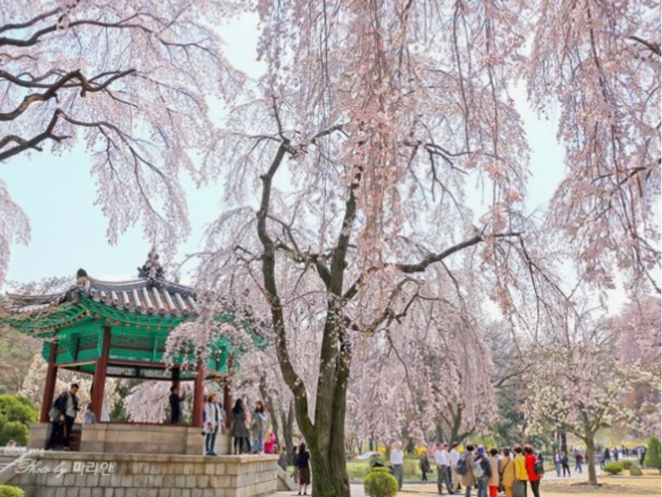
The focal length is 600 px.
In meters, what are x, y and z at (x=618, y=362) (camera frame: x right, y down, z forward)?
(11.13, 4.41, 23.19)

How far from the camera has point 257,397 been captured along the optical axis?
21734 millimetres

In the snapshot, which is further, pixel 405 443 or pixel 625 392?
pixel 405 443

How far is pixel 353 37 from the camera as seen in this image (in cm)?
367

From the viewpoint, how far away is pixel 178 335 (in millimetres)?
10250

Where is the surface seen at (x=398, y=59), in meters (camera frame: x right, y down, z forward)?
(0.39, -1.09, 3.46)

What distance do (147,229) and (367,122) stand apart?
28.1ft

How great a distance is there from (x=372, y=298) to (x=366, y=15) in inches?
122

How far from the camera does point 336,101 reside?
4957mm

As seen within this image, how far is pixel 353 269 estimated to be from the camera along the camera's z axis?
36.2ft

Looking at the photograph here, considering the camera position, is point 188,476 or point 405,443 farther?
point 405,443

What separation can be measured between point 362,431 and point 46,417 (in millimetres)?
6365

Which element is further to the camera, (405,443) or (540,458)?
(405,443)

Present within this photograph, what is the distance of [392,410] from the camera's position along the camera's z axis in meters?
11.2

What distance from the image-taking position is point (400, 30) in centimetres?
319

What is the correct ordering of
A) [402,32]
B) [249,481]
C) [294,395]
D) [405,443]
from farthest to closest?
[405,443] > [249,481] > [294,395] > [402,32]

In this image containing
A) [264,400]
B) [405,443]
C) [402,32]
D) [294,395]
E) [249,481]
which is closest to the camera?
[402,32]

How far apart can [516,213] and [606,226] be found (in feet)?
15.5

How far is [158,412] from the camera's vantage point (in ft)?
69.7

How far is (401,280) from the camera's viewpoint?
32.5ft

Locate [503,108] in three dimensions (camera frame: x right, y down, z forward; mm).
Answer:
(2259, -1831, 7848)

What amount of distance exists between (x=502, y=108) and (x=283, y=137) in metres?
3.83

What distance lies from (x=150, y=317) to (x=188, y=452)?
252 cm
